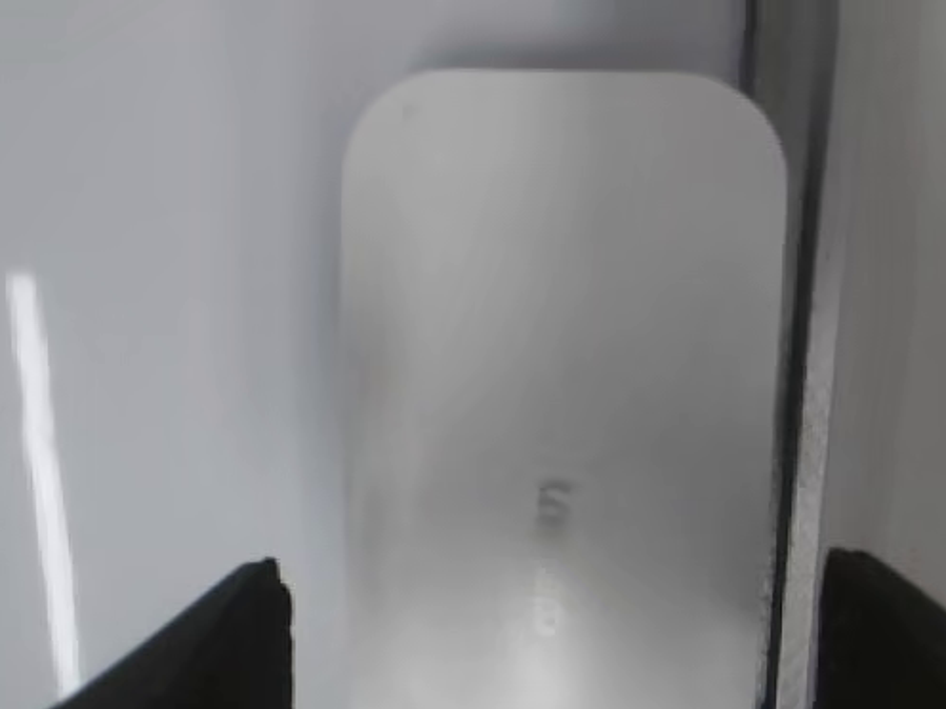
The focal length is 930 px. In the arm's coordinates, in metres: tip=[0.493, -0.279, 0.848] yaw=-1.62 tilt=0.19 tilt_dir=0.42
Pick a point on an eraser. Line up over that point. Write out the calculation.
Eraser: at (559, 479)
Going straight down, the gripper lands at: (560, 553)
Error right in the image ~ 0.000 m
Error up in the image ~ 0.012 m
Image right, in the arm's axes = (cos(yaw), sin(yaw)) = (cos(-1.62), sin(-1.62)) = (-0.049, -0.999)
Image up, in the arm's axes = (-sin(yaw), cos(yaw)) = (0.999, -0.049)
Move = error right * image right + error up * image up = 0.000 * (-0.049, -0.999) + 0.012 * (0.999, -0.049) = (0.012, -0.001) m
Target = tip + move = (0.493, -0.279) + (0.012, -0.001) = (0.505, -0.280) m
Length of the move = sqrt(0.012**2 + (-0.001)**2) = 0.012 m
Lined up already (within 0.02 m)? 0.012 < 0.02, so yes
